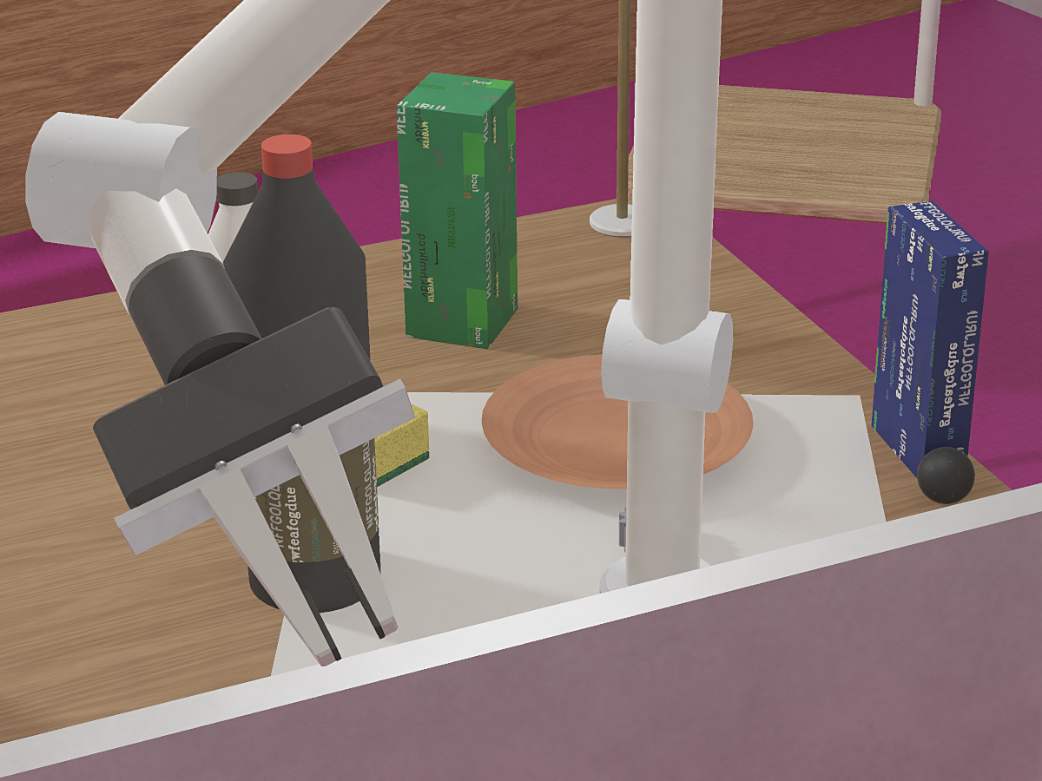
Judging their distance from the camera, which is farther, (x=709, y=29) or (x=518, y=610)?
(x=518, y=610)

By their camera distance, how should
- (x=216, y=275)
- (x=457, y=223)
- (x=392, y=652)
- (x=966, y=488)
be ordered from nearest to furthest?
(x=392, y=652), (x=216, y=275), (x=966, y=488), (x=457, y=223)

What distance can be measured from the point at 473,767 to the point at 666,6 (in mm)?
477

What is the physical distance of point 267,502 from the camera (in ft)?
4.585

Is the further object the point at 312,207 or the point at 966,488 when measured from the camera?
the point at 966,488

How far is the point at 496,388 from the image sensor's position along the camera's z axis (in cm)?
169.4

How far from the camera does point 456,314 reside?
174.4cm

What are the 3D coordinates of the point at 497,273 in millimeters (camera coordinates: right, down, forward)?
(-19, -92, 1742)

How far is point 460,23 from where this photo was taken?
4453 millimetres

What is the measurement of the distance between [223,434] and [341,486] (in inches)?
2.19

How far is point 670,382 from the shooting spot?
1.293m

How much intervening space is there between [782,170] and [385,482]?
1714 millimetres

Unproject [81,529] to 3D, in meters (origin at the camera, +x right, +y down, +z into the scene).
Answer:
(-0.305, 0.097, 1.524)

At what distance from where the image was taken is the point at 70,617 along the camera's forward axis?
1431mm

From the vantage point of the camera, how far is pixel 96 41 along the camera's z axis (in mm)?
4036

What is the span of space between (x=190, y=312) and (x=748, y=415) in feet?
2.466

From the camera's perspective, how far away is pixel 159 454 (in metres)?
0.899
